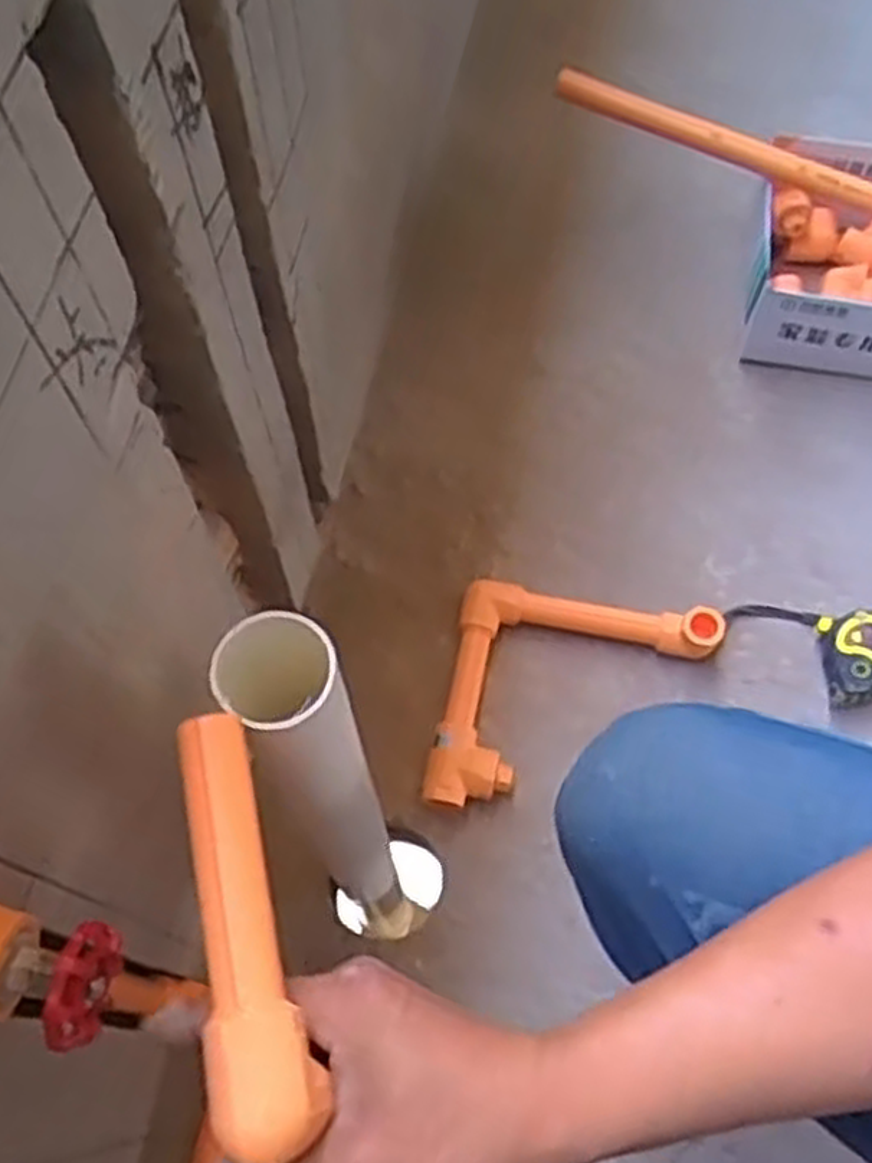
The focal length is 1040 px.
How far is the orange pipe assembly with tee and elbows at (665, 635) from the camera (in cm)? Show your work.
Endpoints: (457, 641), (724, 641)
True span: about 22.2 cm
Apparent span = 724 - 457 = 267 px
Depth = focal length * true span / apparent span = 1040 * 22.2 / 267 = 86.5 cm
